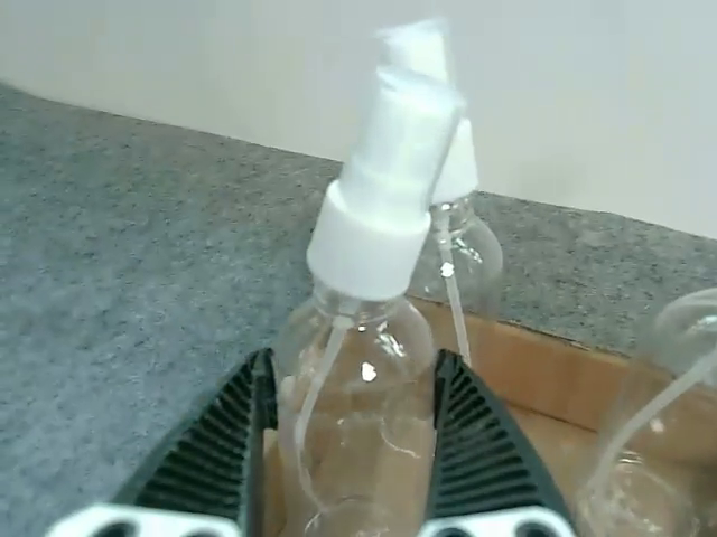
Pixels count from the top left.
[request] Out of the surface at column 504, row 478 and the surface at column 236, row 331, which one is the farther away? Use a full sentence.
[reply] Of the surface at column 504, row 478 and the surface at column 236, row 331, the more distant from the viewpoint is the surface at column 236, row 331.
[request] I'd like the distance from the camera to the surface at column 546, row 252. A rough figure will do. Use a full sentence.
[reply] The range from the camera to the surface at column 546, row 252 is 278 mm.
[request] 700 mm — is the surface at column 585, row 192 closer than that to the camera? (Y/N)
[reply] Y
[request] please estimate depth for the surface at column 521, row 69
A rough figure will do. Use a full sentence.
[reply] From where the picture was taken, the surface at column 521, row 69 is about 280 mm away.
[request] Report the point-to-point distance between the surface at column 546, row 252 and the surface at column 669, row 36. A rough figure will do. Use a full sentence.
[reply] The distance from the surface at column 546, row 252 to the surface at column 669, row 36 is 118 mm.
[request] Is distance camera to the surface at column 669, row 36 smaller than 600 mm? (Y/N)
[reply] Y
